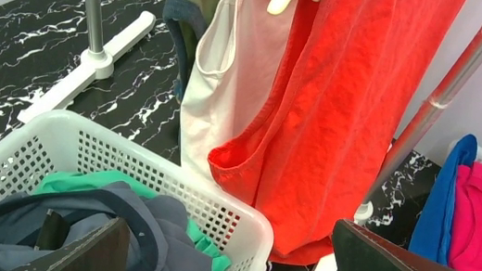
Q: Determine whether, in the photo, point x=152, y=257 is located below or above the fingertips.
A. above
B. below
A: B. below
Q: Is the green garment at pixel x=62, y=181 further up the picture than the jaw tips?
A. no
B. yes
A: B. yes
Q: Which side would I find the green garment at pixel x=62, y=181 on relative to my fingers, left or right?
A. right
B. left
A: B. left
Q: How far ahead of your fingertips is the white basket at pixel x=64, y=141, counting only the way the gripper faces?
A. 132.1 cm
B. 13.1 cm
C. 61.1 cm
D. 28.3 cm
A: D. 28.3 cm
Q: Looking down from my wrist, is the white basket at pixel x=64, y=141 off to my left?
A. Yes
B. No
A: A. Yes
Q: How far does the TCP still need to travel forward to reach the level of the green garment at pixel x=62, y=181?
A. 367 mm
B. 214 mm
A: B. 214 mm
